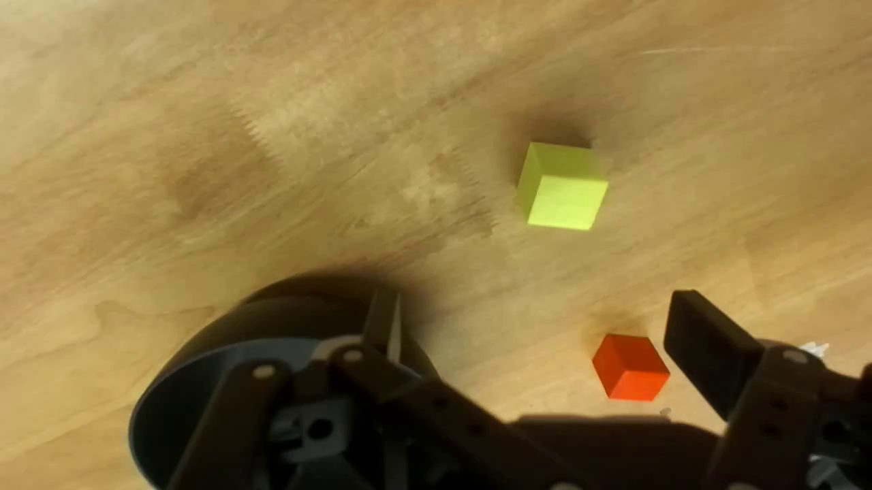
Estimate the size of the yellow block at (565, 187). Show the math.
Physical size ≈ 4.3 cm
Endpoints: (519, 181), (605, 193)
Apparent size = √((605 − 519)² + (193 − 181)²) = 87 px
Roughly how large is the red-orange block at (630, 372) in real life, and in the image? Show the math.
Physical size ≈ 4.2 cm
Endpoints: (629, 399), (633, 336)
Apparent size = √((633 − 629)² + (399 − 336)²) = 63 px
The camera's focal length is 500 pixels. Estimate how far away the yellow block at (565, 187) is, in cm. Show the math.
Distance from the camera = focal length × physical size ÷ apparent size = 500 × 4.3 ÷ 87 = 24.7 cm
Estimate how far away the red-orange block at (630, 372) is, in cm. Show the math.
Distance from the camera = focal length × physical size ÷ apparent size = 500 × 4.2 ÷ 63 = 33.3 cm
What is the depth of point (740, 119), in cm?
26.1
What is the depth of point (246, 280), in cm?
28.6
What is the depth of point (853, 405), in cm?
11.0
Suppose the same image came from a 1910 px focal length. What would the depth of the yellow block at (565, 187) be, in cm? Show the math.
Distance from the camera = focal length × physical size ÷ apparent size = 1910 × 4.3 ÷ 87 = 94.4 cm
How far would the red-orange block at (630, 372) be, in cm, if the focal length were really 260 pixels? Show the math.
Distance from the camera = focal length × physical size ÷ apparent size = 260 × 4.2 ÷ 63 = 17.3 cm
